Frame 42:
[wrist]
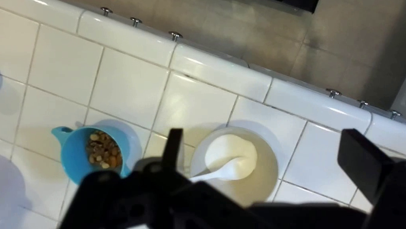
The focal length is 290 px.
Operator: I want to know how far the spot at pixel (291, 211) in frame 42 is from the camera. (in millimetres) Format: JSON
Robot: {"answer_mm": 95}
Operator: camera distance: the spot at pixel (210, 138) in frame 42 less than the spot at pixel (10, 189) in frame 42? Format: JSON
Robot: {"answer": true}
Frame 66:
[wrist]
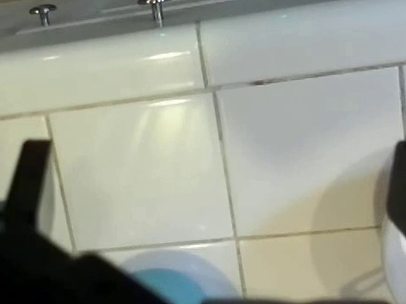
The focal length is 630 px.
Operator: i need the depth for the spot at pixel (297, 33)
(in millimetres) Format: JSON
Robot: {"answer_mm": 393}
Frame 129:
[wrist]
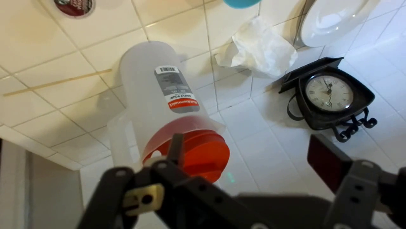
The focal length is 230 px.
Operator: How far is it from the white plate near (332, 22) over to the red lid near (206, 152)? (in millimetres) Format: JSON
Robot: {"answer_mm": 489}
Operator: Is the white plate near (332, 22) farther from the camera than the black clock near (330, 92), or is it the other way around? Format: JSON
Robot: {"answer": "black clock"}
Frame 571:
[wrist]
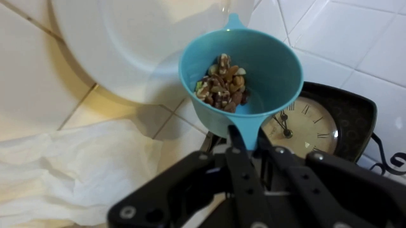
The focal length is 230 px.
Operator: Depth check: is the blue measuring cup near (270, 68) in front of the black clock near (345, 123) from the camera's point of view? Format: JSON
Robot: {"answer": true}
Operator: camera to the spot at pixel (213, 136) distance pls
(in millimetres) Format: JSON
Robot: {"answer_mm": 385}
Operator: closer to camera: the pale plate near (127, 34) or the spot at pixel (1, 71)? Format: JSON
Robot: {"answer": "spot at pixel (1, 71)"}
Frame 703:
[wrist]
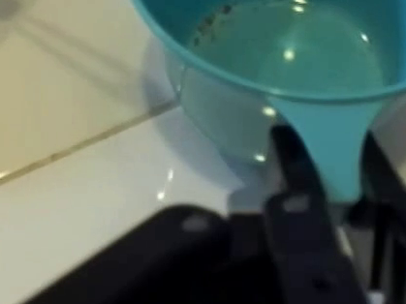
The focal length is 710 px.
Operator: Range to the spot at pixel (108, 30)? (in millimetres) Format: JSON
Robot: {"answer_mm": 260}
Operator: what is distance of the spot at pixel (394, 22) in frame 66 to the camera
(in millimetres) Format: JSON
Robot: {"answer_mm": 392}
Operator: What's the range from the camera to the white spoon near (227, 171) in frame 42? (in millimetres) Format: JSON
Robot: {"answer_mm": 447}
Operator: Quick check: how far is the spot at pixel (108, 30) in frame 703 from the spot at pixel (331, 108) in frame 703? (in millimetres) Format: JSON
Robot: {"answer_mm": 127}
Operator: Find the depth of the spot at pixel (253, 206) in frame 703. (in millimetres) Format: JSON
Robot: {"answer_mm": 228}
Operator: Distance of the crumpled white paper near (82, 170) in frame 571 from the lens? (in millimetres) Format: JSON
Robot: {"answer_mm": 238}
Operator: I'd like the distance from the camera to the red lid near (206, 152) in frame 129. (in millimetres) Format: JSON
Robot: {"answer_mm": 322}
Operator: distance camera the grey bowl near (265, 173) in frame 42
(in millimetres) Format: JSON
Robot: {"answer_mm": 428}
